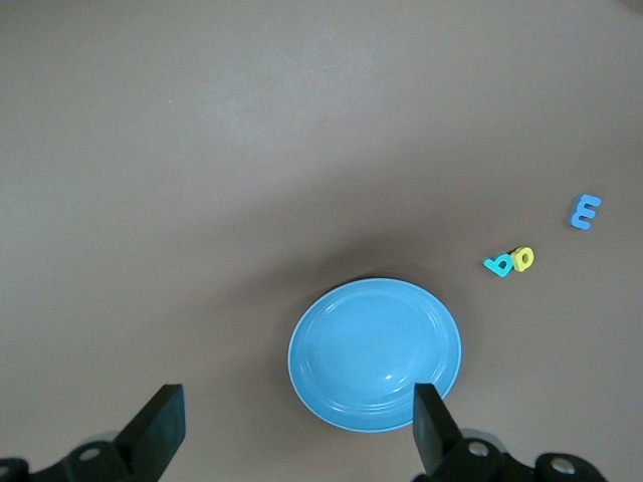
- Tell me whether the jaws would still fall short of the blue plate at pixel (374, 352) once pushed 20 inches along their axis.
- nope
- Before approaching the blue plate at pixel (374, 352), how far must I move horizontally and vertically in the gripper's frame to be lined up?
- 2.7 inches right, 3.6 inches down
